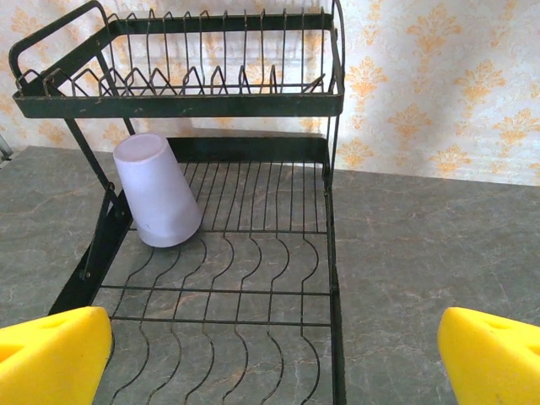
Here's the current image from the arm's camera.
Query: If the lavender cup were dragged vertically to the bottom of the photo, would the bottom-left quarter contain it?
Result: yes
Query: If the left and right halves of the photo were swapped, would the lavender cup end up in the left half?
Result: no
